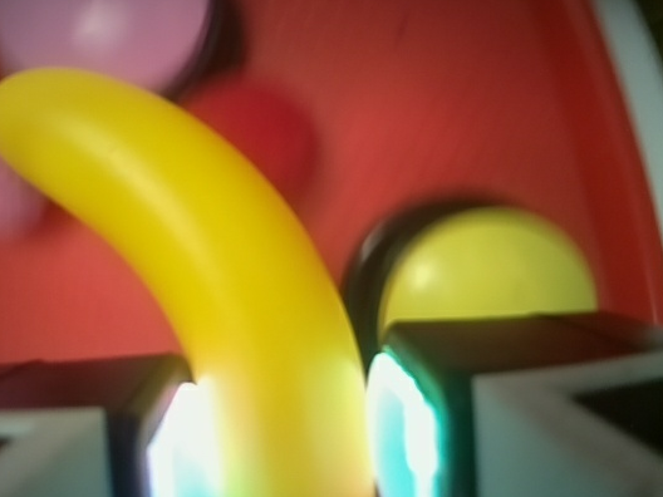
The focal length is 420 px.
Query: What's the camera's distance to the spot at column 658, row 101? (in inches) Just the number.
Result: 7.1
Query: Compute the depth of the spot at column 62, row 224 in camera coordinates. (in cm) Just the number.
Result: 14.7
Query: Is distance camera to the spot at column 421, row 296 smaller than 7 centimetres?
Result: No.
